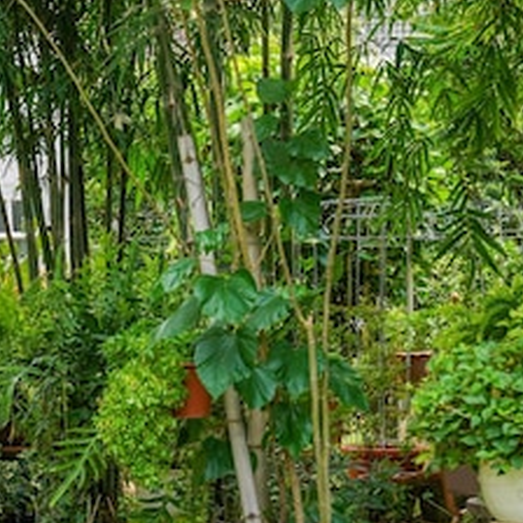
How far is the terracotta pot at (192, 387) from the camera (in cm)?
496.1
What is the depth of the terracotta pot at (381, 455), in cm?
762.9
